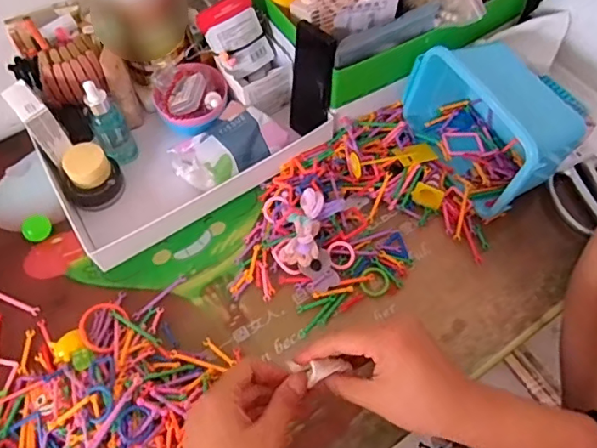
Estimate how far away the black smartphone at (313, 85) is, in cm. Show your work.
Edge pixels: (313, 23), (303, 135)
Physical span parallel to the image plane ≈ 12.6 cm
Span in pixels = √((313 − 303)² + (135 − 23)²) = 112 px
Focal length ≈ 520 px
Distance from the camera = focal length × physical span ÷ span in pixels = 520 × 12.6 ÷ 112 = 58.5 cm
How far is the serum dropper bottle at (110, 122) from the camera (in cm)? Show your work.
Edge pixels: (88, 80), (126, 164)
Physical span parallel to the image plane ≈ 10.3 cm
Span in pixels = √((126 − 88)² + (164 − 80)²) = 92 px
Distance from the camera = focal length × physical span ÷ span in pixels = 520 × 10.3 ÷ 92 = 58.2 cm
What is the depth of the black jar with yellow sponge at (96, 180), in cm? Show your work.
Edge pixels: (92, 141), (92, 210)
Physical span parallel to the image plane ≈ 7.7 cm
Span in pixels = 210 − 141 = 69 px
Distance from the camera = focal length × physical span ÷ span in pixels = 520 × 7.7 ÷ 69 = 58.0 cm
